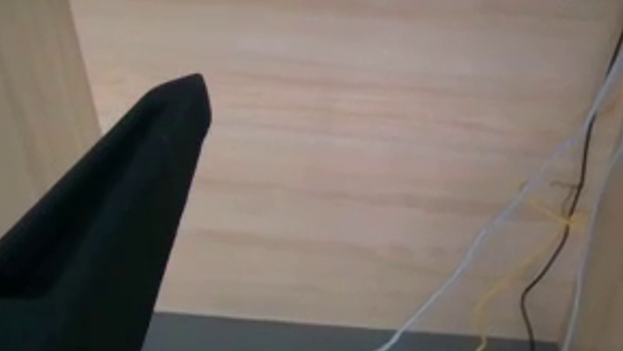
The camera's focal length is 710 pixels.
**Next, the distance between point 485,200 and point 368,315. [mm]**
About 311 millimeters, straight-line.

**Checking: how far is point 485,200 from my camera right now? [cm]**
It's roughly 96.0 centimeters from the lens.

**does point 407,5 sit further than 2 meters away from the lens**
nope

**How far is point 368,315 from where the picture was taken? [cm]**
It's roughly 116.0 centimeters from the lens.

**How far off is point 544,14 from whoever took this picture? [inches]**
30.2 inches, roughly.

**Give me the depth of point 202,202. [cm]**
It's roughly 106.1 centimeters from the lens.

